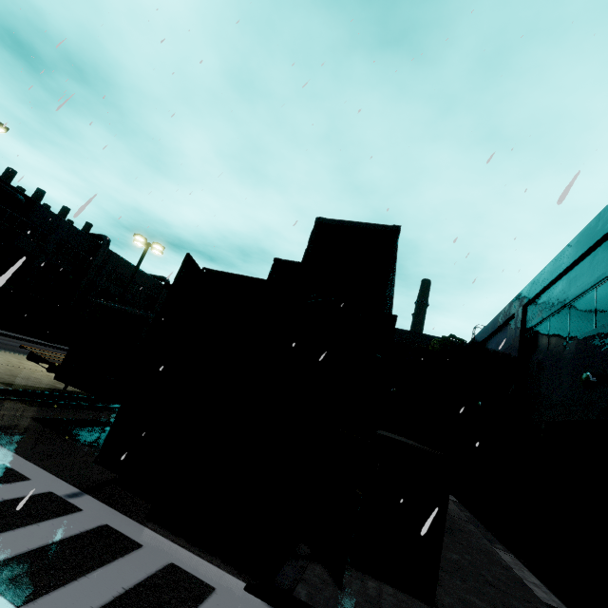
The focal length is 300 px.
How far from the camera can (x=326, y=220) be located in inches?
364

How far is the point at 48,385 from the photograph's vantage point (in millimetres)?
13492

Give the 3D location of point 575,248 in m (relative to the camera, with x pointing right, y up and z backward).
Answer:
(9.67, 1.98, -10.84)

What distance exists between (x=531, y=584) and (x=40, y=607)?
11.3 m

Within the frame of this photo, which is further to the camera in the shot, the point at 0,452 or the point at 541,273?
the point at 541,273

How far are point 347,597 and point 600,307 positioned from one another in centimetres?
1052

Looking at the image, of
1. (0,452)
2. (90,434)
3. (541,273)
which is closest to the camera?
(0,452)

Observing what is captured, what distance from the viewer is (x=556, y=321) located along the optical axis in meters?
11.8

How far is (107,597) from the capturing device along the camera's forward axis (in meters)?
3.71

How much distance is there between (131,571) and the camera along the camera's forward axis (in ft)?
14.0

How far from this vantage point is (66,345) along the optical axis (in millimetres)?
42094

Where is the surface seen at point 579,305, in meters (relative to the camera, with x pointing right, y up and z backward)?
(9.50, -0.05, -10.50)

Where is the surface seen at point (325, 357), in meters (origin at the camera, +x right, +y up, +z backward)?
(0.85, -2.12, -12.02)

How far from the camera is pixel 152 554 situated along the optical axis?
15.6ft

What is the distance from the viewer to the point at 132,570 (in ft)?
14.0

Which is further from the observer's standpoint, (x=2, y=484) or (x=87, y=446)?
(x=87, y=446)

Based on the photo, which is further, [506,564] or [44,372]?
[44,372]

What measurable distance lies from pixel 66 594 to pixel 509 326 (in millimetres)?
19243

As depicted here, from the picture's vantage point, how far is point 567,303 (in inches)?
437

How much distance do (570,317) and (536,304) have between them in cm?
303

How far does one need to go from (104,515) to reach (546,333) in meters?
15.4

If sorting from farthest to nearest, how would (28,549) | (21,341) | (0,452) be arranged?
(21,341), (0,452), (28,549)

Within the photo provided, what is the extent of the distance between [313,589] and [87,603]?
10.1 feet
